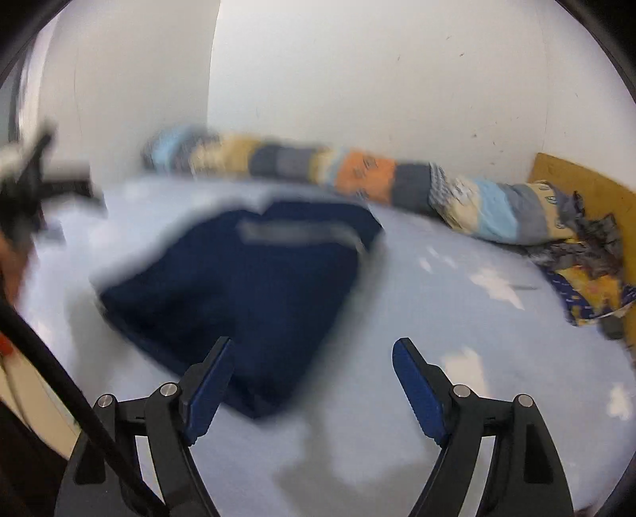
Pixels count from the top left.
If I'm looking through this camera, how far away is point (419, 225)? (Unit: millimeters) Digits only.
602
Which of point (467, 261) and point (163, 144) is at the front, depth-wise?
point (467, 261)
Which sits closer to the camera, point (482, 197) or point (229, 144), in this frame?
point (482, 197)
Give the depth of point (508, 221) relative to the camera. (Unit: millimeters) Digits only.
524
Estimate depth: point (434, 412). (Unit: millimeters) Digits only.
61
